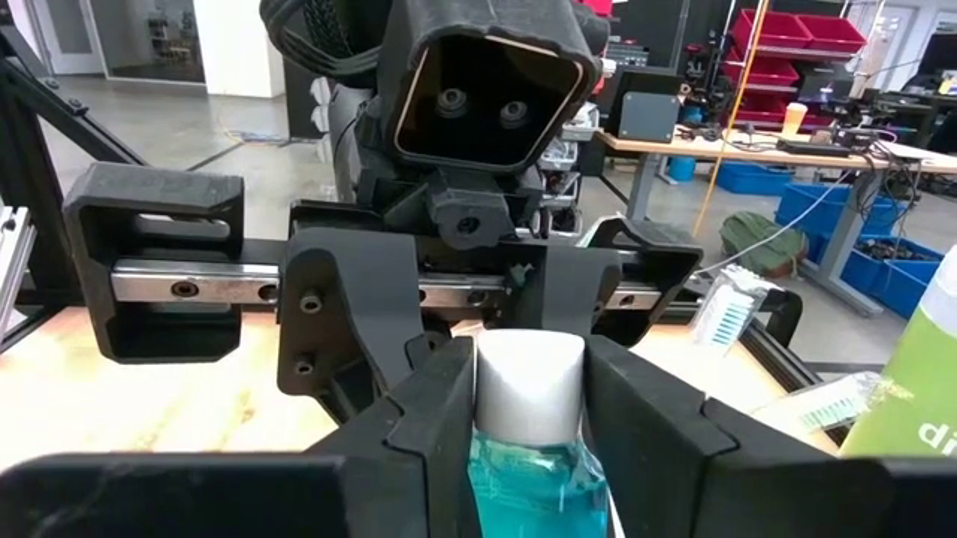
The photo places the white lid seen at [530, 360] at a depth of 9.6 cm.
